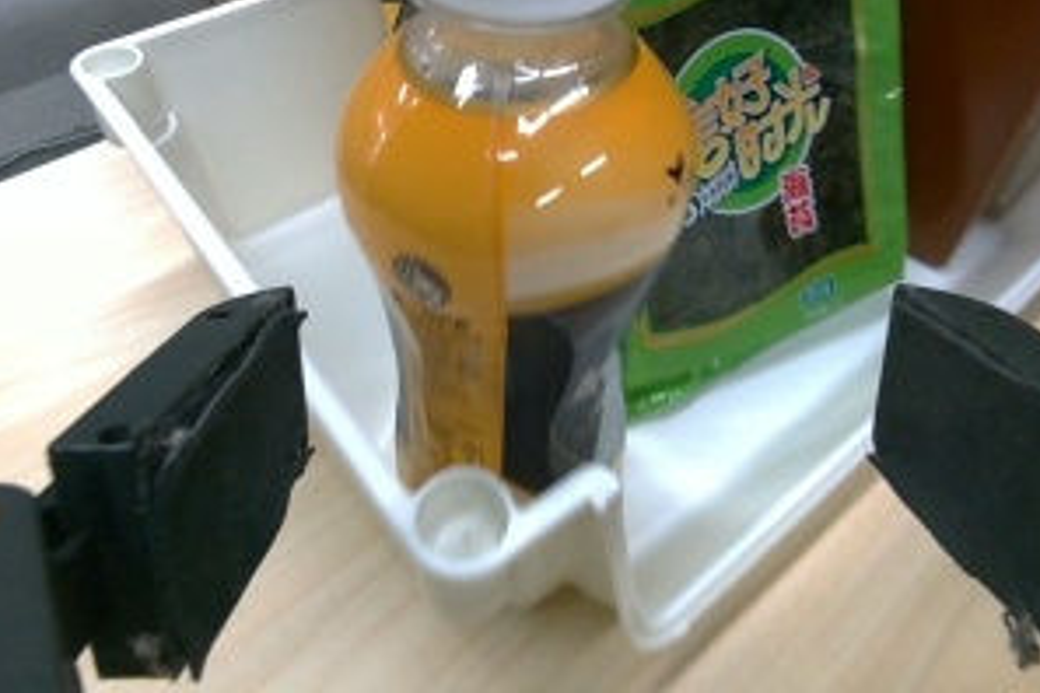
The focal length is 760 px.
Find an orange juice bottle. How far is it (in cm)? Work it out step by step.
Location: (512, 145)
Edges: (337, 171), (691, 171)
Span in the image = 691 - 337 = 354 px
True span ~ 5.8 cm
Distance from the camera = focal length * true span / span in the image = 760 * 5.8 / 354 = 12.5 cm
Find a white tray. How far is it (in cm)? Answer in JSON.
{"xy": [215, 89], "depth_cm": 24.2}
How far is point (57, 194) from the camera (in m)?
0.294
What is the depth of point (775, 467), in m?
0.219
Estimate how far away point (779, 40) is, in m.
0.207
